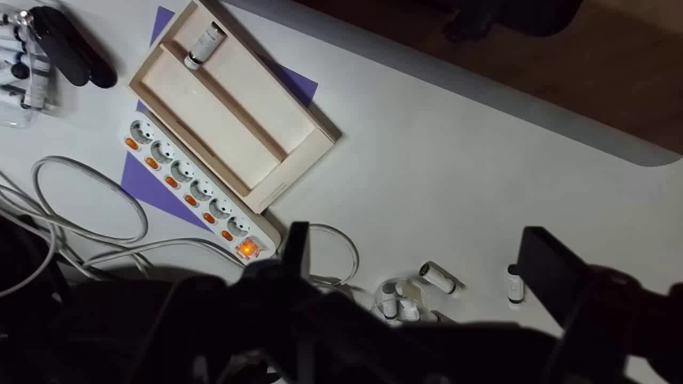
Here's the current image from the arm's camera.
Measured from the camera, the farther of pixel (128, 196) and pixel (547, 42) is pixel (547, 42).
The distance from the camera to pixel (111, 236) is 74.8 centimeters.
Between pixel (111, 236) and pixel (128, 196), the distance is 10.3 centimeters.
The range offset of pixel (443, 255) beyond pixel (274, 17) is 11.4 centimeters.
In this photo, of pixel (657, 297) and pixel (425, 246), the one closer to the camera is pixel (657, 297).
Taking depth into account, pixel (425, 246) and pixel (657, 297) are 55.4 centimeters apart.
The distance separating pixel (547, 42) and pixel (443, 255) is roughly 88.8 centimeters.
